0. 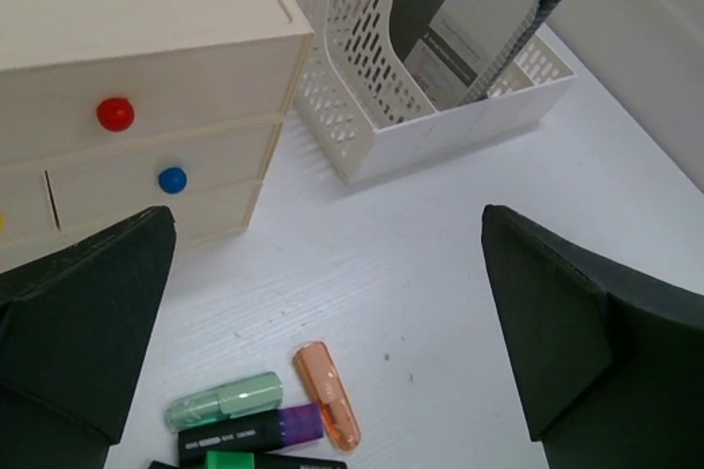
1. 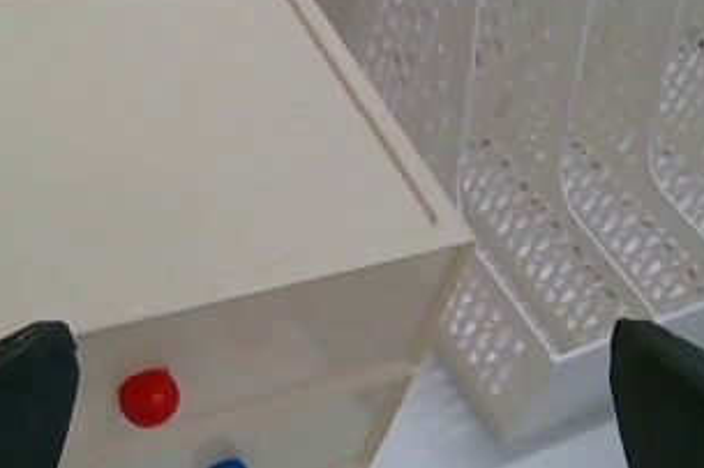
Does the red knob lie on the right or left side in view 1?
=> left
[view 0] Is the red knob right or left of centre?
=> left
